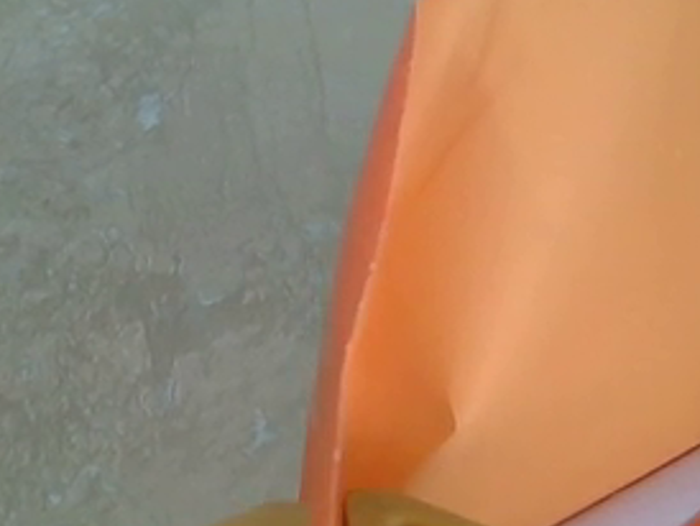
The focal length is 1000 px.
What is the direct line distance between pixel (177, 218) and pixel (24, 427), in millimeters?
79 millimeters.
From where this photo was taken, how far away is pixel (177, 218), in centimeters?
30.4 centimeters.
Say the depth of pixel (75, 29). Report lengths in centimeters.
34.2 centimeters.
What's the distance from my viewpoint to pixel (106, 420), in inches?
10.4 inches.
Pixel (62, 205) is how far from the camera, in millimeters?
299 millimeters.
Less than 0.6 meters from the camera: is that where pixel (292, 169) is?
Yes.
